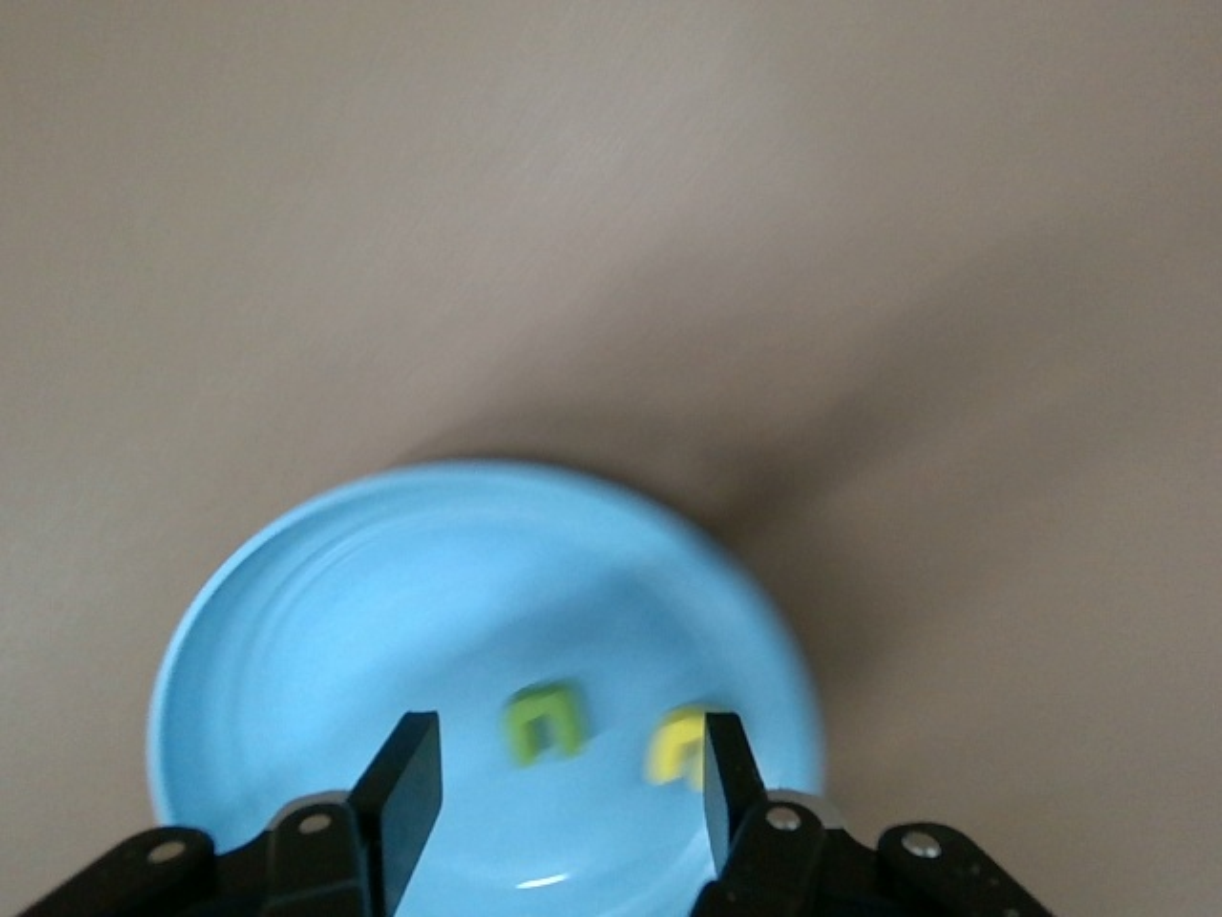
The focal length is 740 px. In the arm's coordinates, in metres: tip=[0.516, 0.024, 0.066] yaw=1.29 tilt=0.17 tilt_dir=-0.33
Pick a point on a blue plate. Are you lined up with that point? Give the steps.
Blue plate: at (531, 602)
Where the gripper would land: (585, 614)
Offset right in the image ~ -0.016 m
Offset up in the image ~ 0.005 m
Image right, in the arm's axes = (cos(yaw), sin(yaw)) = (cos(1.29), sin(1.29)) = (0.277, 0.961)
Image up, in the arm's axes = (-sin(yaw), cos(yaw)) = (-0.961, 0.277)
Move = offset right * image right + offset up * image up = -0.016 * (0.277, 0.961) + 0.005 * (-0.961, 0.277) = (-0.009, -0.014) m
Goal = tip + move = (0.516, 0.024) + (-0.009, -0.014) = (0.507, 0.010) m
Length of the move = sqrt((-0.009)**2 + (-0.014)**2) = 0.017 m
Lined up (within 0.02 m)? 0.017 < 0.02, so yes
